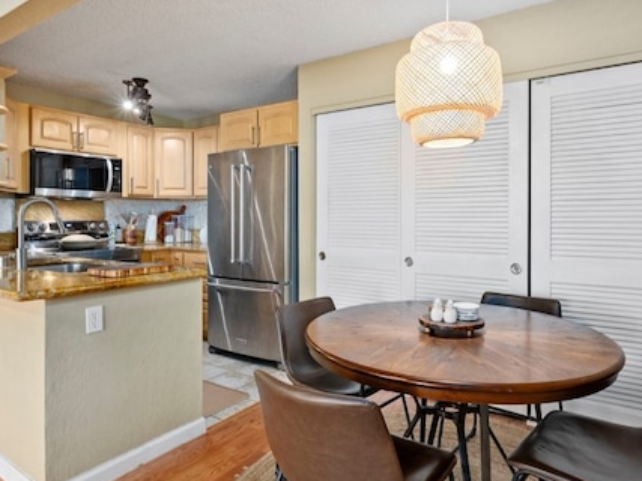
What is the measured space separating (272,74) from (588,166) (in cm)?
252

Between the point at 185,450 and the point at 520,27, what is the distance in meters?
2.98

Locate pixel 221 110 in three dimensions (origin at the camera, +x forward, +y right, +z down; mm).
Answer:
(5055, -1131, -1498)

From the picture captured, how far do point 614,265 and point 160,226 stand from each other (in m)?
4.59

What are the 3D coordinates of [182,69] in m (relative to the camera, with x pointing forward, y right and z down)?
(3.62, -1.13, -1.41)

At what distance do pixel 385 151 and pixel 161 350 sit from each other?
1876 millimetres

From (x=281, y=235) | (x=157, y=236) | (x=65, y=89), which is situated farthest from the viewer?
(x=157, y=236)

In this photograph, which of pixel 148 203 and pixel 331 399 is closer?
pixel 331 399

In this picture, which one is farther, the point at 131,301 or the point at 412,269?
the point at 412,269

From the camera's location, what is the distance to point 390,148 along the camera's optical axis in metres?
3.01

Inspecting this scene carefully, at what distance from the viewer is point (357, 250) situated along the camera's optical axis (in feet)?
10.6

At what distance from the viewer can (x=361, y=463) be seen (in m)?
1.08

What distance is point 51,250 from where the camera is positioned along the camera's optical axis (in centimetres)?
419

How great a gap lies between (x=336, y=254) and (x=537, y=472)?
2190mm

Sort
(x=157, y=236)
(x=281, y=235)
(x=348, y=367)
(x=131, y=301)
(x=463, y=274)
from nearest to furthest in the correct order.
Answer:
1. (x=348, y=367)
2. (x=131, y=301)
3. (x=463, y=274)
4. (x=281, y=235)
5. (x=157, y=236)

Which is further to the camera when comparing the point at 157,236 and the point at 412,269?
the point at 157,236

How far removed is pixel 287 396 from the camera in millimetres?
1089

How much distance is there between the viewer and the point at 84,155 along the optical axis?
14.0 feet

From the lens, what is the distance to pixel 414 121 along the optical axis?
1834mm

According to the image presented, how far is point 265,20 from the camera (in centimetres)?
268

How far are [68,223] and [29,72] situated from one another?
144 centimetres

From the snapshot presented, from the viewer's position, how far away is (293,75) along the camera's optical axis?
3715 mm

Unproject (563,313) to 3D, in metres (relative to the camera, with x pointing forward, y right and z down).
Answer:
(2.45, 1.37, 0.41)
